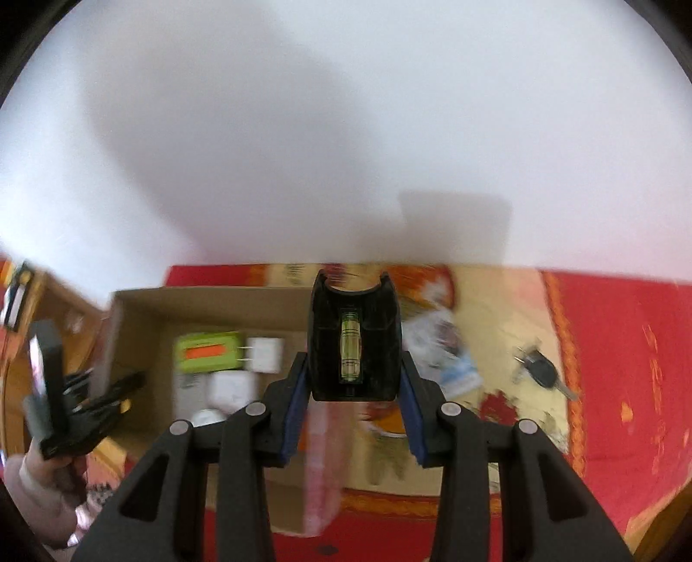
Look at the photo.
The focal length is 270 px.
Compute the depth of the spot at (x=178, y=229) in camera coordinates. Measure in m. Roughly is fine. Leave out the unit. 0.25
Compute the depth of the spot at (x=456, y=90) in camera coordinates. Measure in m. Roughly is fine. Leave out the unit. 0.11
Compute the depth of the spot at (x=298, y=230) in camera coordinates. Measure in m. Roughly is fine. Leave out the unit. 0.24
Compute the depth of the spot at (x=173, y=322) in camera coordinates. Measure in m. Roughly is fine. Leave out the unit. 0.25
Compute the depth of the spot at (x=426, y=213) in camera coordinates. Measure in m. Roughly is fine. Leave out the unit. 0.21
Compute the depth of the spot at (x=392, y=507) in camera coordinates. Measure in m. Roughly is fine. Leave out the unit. 0.16
